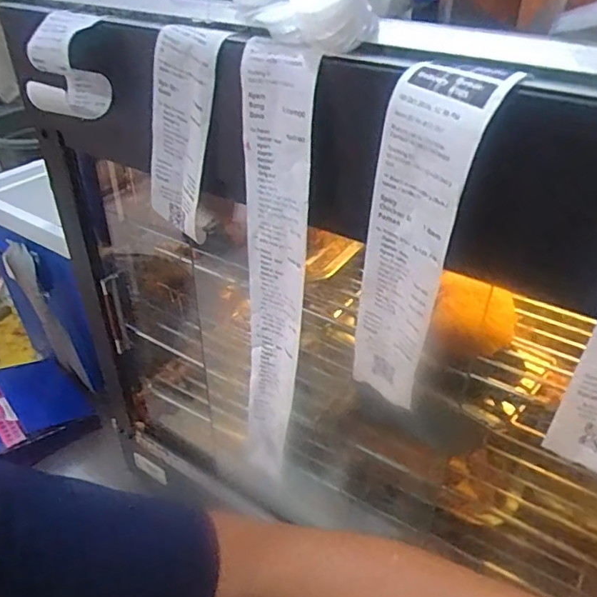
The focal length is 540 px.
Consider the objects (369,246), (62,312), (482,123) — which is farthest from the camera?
(62,312)

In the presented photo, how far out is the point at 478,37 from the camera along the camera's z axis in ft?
0.93

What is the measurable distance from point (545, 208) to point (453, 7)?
0.14 meters

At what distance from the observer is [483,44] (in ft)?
0.93

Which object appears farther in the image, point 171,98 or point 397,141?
point 171,98

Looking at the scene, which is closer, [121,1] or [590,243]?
[590,243]

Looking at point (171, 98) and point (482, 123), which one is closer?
point (482, 123)

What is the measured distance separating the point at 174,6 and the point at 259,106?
114 mm

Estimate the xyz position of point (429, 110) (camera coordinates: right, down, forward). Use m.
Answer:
(0.068, -0.097, 0.279)

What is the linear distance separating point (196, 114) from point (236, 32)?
0.06 meters

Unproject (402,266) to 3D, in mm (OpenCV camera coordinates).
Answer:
(65, -20, 339)

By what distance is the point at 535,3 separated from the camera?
0.985 ft

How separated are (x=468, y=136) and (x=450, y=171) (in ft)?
0.07

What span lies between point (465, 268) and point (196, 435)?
522 millimetres

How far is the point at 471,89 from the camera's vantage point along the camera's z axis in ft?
0.88

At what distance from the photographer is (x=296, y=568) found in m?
0.29

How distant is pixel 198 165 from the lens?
0.41 metres

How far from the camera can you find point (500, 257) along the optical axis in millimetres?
328

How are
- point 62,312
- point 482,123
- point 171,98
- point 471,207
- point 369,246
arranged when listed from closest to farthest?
point 482,123
point 471,207
point 369,246
point 171,98
point 62,312

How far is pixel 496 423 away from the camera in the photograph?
16.38 inches

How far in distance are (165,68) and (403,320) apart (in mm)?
243

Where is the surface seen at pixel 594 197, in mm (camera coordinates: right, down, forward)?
(167, -57, 304)

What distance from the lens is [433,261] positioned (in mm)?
316
